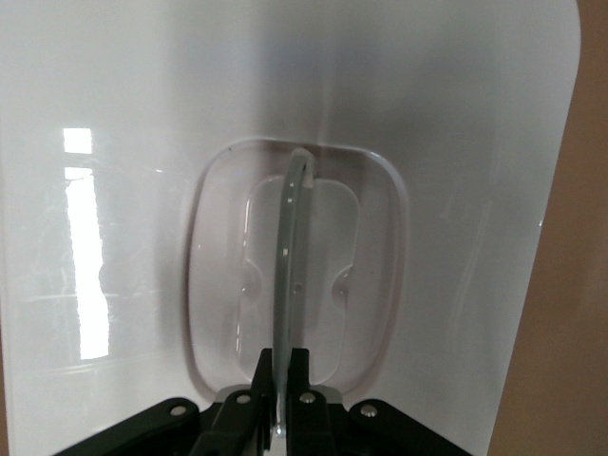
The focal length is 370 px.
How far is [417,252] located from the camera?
0.207m

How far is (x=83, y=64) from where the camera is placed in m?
0.165

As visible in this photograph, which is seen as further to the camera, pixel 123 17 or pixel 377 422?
pixel 123 17

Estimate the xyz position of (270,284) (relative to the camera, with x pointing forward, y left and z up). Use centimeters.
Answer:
(19.0, 1.9, -2.7)

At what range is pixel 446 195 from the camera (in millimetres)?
203

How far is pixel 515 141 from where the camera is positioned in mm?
202

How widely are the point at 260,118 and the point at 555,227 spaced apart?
18.0 cm

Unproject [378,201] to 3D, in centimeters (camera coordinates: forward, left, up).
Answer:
(19.9, -3.9, 1.6)

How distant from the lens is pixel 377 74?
7.21 inches

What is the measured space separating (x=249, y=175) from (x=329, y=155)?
0.042 metres

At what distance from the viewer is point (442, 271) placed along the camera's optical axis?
0.690 feet

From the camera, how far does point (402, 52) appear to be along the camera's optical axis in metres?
0.182

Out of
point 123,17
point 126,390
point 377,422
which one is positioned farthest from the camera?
point 126,390

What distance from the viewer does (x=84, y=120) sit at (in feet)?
0.562

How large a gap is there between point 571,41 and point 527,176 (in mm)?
72

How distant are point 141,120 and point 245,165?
0.177 ft

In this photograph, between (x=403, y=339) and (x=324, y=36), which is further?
(x=403, y=339)
